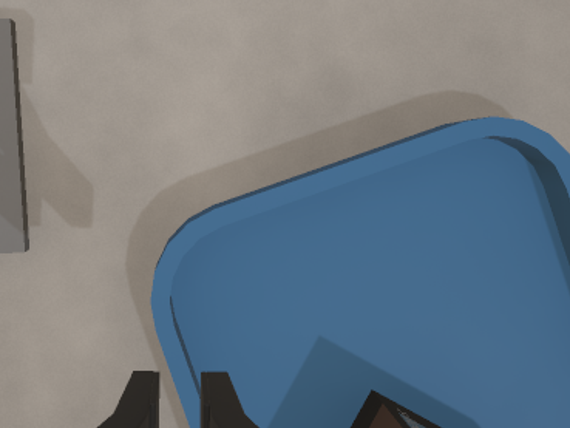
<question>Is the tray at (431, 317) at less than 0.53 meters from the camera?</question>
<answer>Yes</answer>
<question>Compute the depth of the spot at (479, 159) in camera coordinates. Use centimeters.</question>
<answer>24.0 centimeters</answer>
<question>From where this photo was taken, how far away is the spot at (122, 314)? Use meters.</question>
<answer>0.225 meters</answer>
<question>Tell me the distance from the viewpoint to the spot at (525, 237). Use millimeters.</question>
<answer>246 millimeters</answer>
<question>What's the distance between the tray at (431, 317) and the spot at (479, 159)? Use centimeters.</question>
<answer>6.6 centimeters</answer>
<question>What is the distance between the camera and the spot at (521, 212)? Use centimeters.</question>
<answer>24.5 centimeters</answer>
